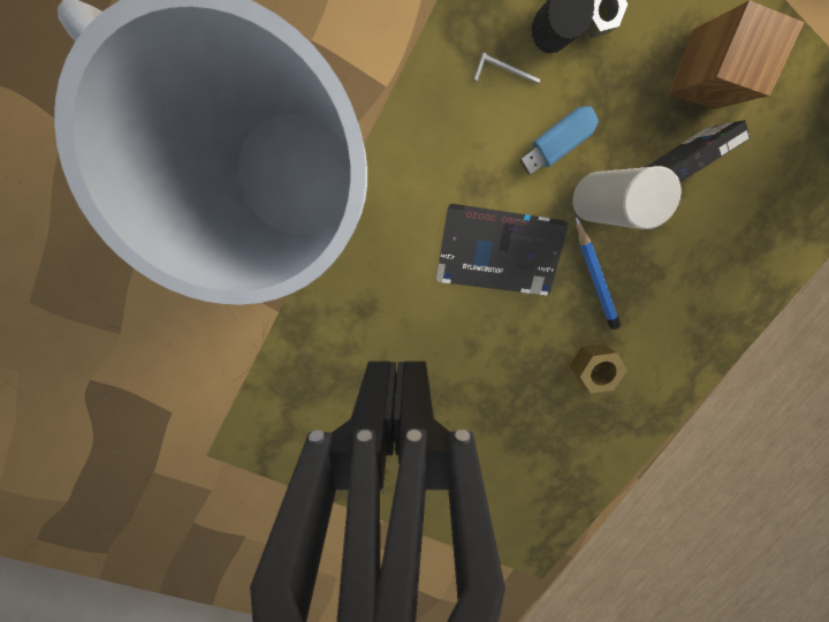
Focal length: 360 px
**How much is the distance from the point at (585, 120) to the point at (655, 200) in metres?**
0.068

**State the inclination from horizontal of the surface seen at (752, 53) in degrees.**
0

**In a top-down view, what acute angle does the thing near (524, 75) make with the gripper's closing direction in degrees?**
20

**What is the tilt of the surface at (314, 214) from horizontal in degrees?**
0

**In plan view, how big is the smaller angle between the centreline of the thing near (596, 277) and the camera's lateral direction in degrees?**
62

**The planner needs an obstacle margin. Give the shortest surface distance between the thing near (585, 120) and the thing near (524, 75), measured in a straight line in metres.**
0.026

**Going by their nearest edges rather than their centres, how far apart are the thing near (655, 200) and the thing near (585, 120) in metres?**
0.021

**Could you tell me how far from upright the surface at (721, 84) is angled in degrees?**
2

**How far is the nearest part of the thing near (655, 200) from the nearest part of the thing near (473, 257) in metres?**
0.008

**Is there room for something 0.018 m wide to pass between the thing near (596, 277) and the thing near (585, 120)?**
Yes

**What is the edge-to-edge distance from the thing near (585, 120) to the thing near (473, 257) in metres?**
0.025

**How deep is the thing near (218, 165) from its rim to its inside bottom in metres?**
0.114

